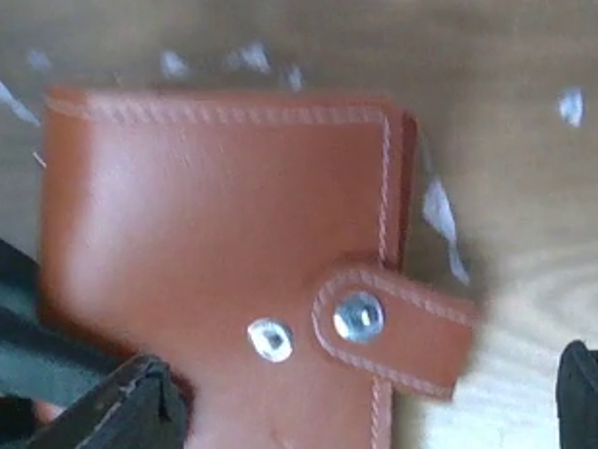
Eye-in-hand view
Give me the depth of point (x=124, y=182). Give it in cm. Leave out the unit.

14.5

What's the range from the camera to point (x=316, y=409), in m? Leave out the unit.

0.161

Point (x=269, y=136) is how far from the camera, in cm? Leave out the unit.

14.2

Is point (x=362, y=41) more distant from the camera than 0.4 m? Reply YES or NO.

NO

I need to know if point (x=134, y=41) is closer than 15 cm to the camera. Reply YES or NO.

NO

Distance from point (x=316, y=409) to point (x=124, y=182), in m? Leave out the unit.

0.060

